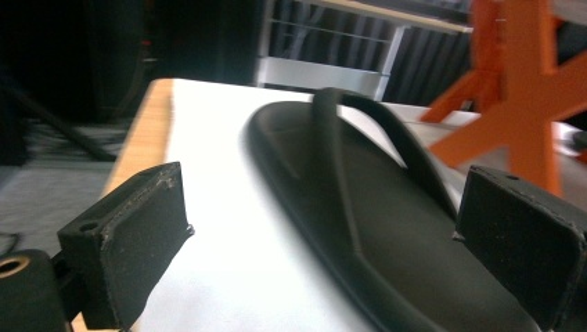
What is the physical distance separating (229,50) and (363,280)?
5.937ft

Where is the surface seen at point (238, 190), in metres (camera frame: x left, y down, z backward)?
(0.040, 0.017, -0.217)

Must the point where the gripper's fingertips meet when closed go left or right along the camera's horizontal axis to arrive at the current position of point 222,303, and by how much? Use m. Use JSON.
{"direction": "left", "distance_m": 0.043}

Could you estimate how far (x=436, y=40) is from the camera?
7.440 ft

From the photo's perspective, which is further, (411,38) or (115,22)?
(411,38)

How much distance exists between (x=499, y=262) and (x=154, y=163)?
25.1 cm

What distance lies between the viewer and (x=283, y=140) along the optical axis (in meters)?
0.25

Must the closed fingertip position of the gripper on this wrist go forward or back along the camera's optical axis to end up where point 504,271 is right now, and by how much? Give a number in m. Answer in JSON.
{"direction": "back", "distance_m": 0.037}

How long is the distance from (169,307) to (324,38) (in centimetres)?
215.2

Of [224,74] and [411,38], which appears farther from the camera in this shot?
[411,38]

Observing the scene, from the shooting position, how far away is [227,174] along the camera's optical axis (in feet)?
0.76

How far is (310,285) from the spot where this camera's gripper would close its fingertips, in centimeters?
7.2

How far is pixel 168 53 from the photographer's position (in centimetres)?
172.6

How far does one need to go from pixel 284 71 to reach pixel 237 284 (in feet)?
5.53

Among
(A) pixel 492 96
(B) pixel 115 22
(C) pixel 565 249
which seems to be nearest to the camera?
(C) pixel 565 249

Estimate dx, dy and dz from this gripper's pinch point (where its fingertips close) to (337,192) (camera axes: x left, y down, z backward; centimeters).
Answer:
(-1.5, 0.8, -5.8)

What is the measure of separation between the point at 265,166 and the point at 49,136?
1.48m

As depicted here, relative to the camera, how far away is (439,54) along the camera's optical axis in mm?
2329

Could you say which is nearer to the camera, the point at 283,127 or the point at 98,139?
the point at 283,127

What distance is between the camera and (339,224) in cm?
16.1

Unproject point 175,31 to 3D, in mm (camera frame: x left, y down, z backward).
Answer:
(664, -757, -1673)

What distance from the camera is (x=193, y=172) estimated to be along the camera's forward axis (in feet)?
0.74

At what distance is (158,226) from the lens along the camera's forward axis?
8.0 centimetres

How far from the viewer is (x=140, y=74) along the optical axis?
133.6 cm

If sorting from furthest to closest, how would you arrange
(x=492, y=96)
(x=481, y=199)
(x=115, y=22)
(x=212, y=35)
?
(x=212, y=35) → (x=115, y=22) → (x=492, y=96) → (x=481, y=199)

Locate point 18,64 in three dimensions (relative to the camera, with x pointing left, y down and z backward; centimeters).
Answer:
(107.2, -39.8, -116.4)
